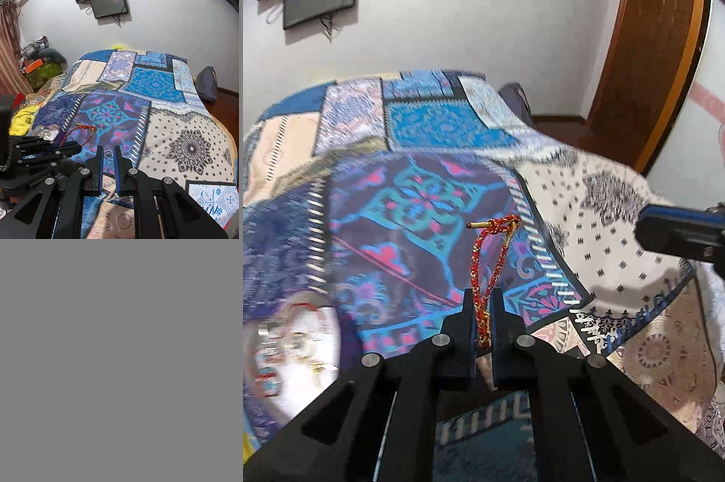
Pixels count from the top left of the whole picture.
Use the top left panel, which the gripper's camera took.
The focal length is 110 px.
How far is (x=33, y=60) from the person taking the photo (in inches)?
42.85

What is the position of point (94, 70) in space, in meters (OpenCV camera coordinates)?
(-0.145, -0.291, 0.618)

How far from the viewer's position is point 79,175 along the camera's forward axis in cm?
7.2

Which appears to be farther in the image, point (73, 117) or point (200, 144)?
point (73, 117)

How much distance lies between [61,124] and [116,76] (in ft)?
1.293

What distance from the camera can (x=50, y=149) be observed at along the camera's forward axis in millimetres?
160

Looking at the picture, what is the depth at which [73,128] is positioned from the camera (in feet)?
0.933

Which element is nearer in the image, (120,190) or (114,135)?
(120,190)

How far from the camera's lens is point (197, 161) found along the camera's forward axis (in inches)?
6.15

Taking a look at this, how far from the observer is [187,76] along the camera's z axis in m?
0.510

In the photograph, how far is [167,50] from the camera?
108.8cm

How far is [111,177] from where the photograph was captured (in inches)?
7.79

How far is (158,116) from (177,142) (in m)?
0.084

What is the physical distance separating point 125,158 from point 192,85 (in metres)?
0.572

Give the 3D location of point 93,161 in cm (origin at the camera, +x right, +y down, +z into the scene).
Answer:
(-2.3, 3.6, 9.2)

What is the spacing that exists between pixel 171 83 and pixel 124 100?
0.320 metres

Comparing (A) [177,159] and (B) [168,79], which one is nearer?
(A) [177,159]

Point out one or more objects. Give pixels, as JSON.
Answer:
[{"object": "dark bag", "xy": [207, 86]}, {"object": "small silver ring", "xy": [108, 154]}]
